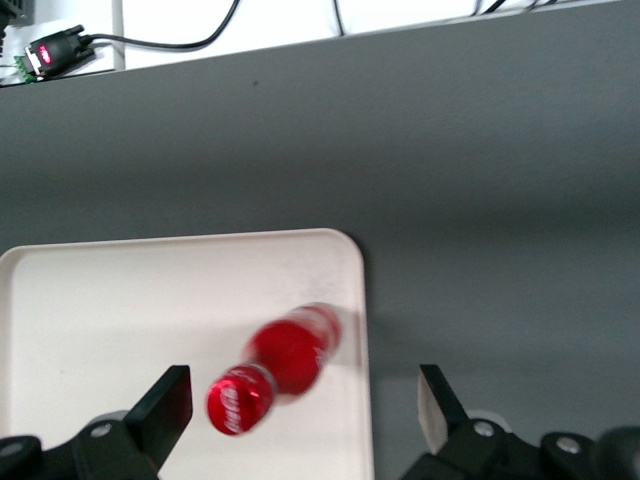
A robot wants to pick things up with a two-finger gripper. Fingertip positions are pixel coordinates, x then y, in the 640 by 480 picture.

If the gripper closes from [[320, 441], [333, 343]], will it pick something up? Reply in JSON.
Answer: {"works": false, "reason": "misses"}

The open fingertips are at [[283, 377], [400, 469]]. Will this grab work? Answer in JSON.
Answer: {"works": false, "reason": "finger_hits_object"}

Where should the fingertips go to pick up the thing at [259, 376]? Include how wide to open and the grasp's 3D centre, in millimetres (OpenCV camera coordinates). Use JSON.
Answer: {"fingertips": [[221, 351], [287, 420]], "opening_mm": 52, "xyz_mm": [-39, 79, 210]}

